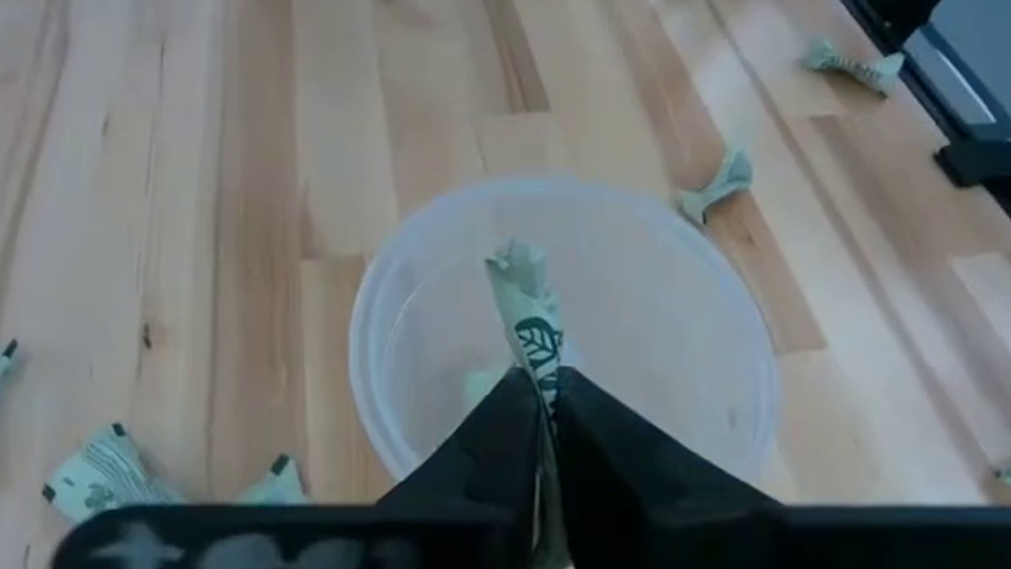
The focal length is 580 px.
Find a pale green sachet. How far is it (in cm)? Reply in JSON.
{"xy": [875, 72], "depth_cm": 34.4}
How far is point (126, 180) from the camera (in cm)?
25.8
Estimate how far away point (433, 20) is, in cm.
33.9
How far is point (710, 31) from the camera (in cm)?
36.4
